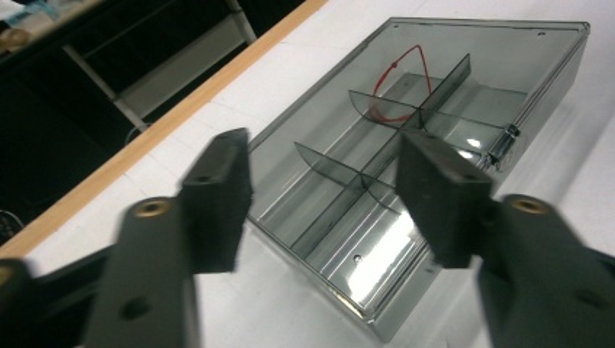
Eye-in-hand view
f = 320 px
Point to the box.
(383, 166)
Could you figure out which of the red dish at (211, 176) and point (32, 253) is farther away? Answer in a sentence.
I can't answer that: there isn't a red dish in the photo.
